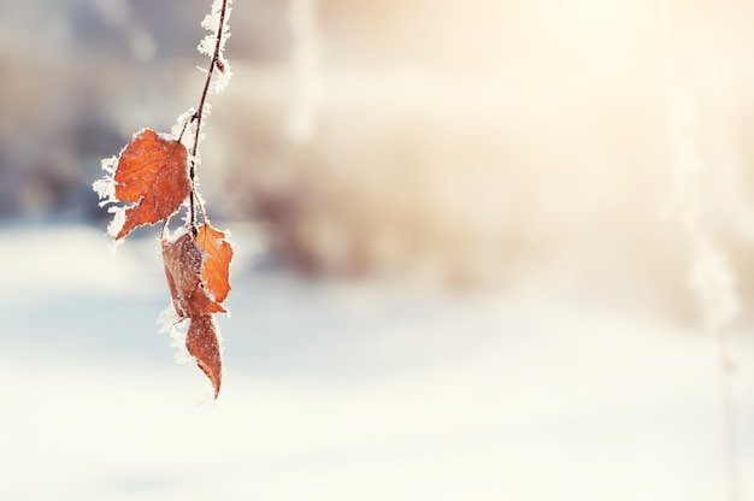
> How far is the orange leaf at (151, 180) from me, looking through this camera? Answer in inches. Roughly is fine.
18 inches
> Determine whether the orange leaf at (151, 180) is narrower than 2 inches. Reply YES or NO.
YES
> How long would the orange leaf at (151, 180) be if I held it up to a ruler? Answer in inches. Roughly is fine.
2 inches
